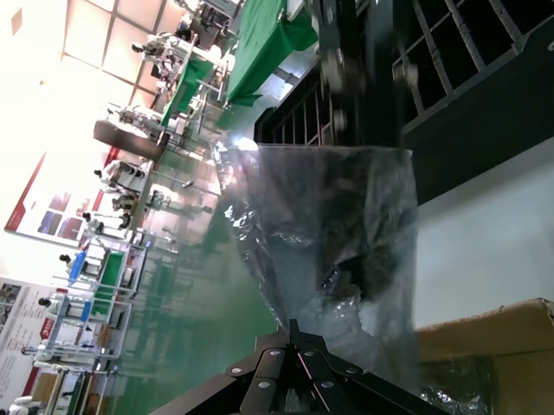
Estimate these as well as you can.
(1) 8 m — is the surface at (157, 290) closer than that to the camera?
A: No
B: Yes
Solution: B
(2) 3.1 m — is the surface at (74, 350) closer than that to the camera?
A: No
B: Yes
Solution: A
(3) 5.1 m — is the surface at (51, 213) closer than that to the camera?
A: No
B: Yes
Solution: A
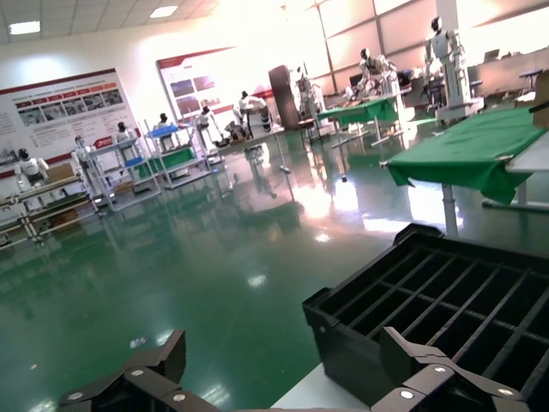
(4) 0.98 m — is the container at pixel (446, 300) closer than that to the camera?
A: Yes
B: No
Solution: A
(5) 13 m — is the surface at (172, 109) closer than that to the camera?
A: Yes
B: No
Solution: A
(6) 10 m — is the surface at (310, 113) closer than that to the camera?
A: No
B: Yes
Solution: B
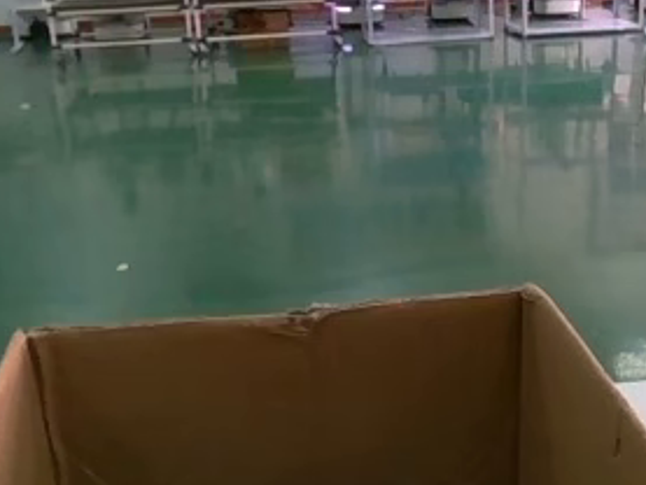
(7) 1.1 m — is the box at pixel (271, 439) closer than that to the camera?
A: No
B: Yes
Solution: B
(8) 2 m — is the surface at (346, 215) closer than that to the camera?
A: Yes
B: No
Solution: B
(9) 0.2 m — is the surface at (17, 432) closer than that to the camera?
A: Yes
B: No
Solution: B
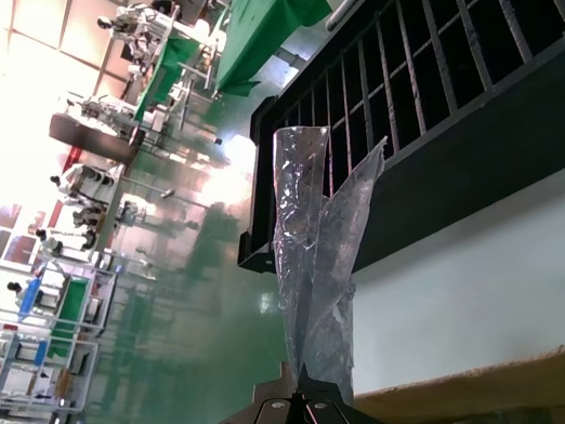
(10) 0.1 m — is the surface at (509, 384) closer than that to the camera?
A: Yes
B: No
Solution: B
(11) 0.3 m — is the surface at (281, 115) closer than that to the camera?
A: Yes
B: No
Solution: B
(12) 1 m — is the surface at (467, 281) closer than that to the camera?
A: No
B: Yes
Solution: B
